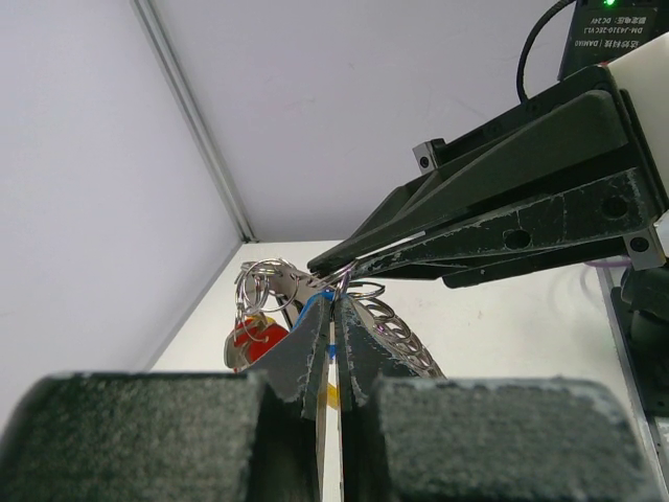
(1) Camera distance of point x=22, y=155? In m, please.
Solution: It's 0.550 meters away.
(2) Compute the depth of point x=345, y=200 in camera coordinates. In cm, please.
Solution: That's 86.1 centimeters.
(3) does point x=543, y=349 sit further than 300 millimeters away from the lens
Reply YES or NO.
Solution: YES.
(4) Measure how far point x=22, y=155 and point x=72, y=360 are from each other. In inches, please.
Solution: Approximately 11.8 inches.
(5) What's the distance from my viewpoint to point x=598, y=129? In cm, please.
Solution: Somewhere near 13.0 centimeters.
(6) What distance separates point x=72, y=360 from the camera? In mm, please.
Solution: About 608 millimeters.
